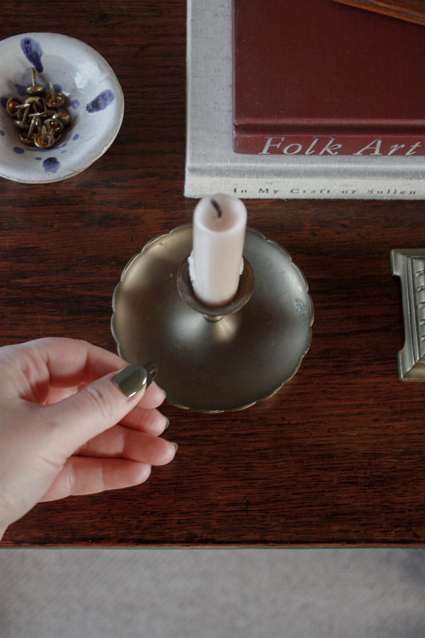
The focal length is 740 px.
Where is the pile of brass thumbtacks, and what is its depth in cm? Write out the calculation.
Location: (39, 115)
Edges: (32, 69), (47, 148)
Size in pixels = √((47 − 32)² + (148 − 69)²) = 80 px
Actual size ≈ 6.0 cm
Depth = focal length × actual size / size in pixels = 740 × 6.0 / 80 = 55.5 cm
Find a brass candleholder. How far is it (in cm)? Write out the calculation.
Location: (208, 333)
Edges: (113, 306), (309, 340)
Size in pixels = √((309 − 113)² + (340 − 306)²) = 199 px
Actual size ≈ 14.1 cm
Depth = focal length × actual size / size in pixels = 740 × 14.1 / 199 = 52.4 cm
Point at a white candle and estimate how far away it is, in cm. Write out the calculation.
Location: (218, 248)
Edges: (213, 304), (221, 194)
Size in pixels = √((221 − 213)² + (304 − 194)²) = 110 px
Actual size ≈ 5.9 cm
Depth = focal length × actual size / size in pixels = 740 × 5.9 / 110 = 39.7 cm
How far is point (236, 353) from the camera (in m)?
0.516
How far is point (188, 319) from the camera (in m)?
0.524
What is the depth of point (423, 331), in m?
0.540
